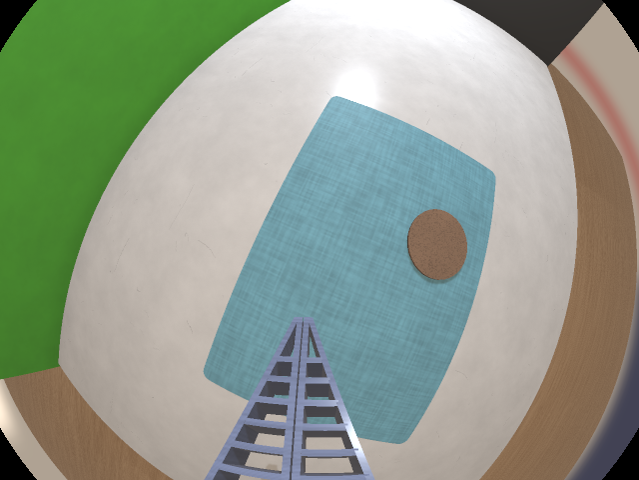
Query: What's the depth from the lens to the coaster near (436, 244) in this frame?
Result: Close to 27 cm.
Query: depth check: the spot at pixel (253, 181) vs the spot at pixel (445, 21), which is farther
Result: I'd go with the spot at pixel (445, 21).
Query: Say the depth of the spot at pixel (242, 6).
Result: 30 cm or so.
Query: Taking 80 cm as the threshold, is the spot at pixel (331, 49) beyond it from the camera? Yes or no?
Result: No.
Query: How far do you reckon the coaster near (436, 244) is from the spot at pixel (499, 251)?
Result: Somewhere around 12 cm.
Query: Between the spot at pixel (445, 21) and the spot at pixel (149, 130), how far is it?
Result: Best guess: 85 cm.
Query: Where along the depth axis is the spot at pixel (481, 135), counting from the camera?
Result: I'd say 31 cm.
